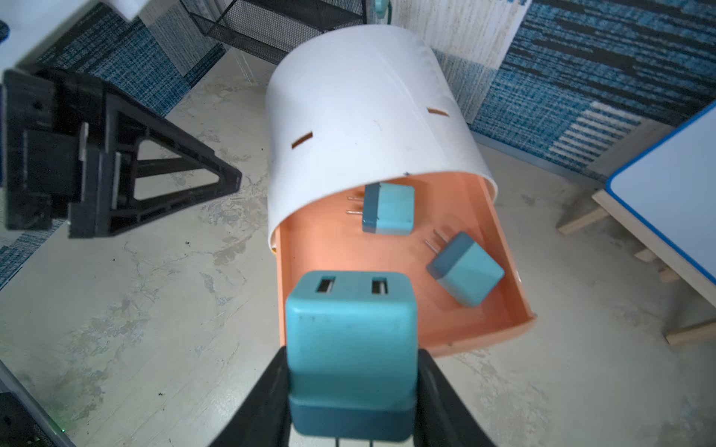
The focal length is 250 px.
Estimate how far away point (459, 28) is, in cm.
39.1
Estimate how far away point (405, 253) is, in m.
0.234
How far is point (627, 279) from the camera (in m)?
0.379
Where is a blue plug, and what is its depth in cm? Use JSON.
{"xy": [468, 273], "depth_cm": 20.1}
